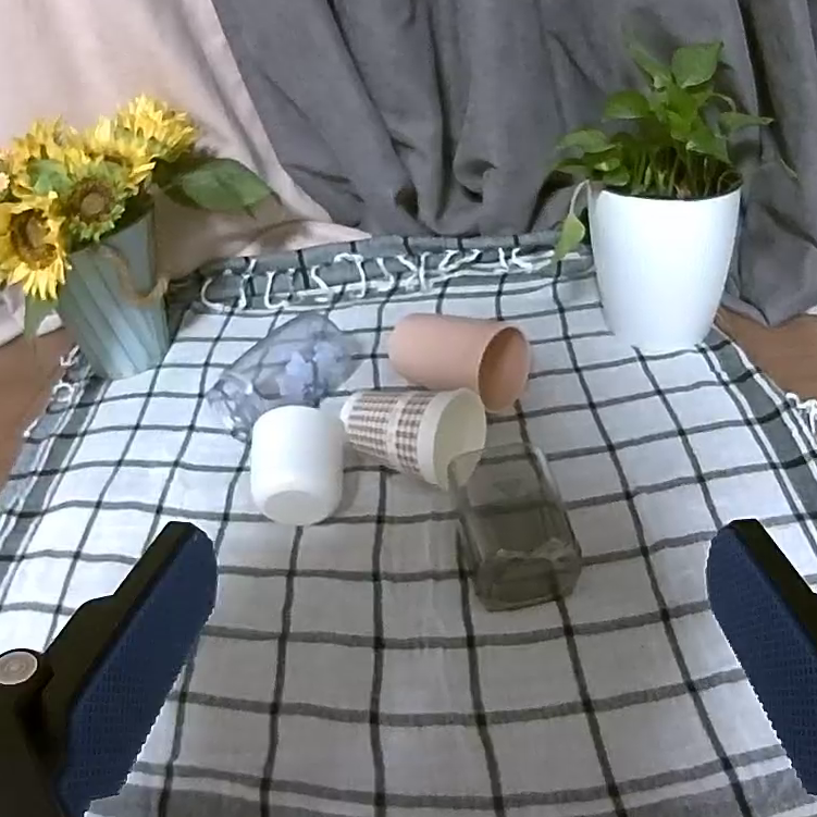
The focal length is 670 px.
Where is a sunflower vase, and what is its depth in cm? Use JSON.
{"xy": [113, 293], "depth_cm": 59.1}
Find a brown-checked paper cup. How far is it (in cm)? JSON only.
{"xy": [412, 431], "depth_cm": 45.0}
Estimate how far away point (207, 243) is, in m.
0.730
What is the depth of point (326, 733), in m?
0.315
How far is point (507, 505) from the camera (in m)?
0.389
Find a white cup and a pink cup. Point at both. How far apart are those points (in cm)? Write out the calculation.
White cup: pixel (295, 463), depth: about 43.3 cm
Pink cup: pixel (458, 355), depth: about 52.0 cm
Difference in the image plane: about 13.0 cm
Depth difference = 52.0 - 43.3 = 8.7 cm
Straight-line distance = sqrt(difference in the image plane^2 + depth difference^2) = sqrt(13.0^2 + 8.7^2) = 15.6 cm
